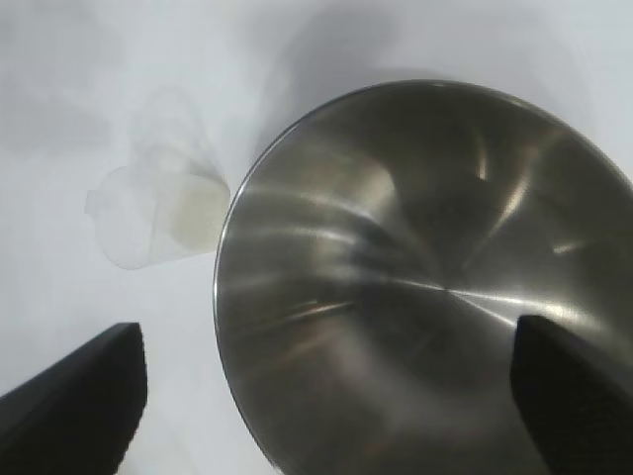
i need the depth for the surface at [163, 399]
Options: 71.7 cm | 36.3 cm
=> 36.3 cm
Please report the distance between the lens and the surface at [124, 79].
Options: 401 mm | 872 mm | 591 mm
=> 401 mm
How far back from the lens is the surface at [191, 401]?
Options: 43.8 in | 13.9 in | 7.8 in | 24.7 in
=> 13.9 in
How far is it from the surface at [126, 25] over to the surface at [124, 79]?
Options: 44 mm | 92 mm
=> 44 mm
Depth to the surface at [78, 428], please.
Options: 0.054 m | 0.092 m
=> 0.092 m
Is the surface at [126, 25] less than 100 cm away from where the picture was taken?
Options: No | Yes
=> Yes
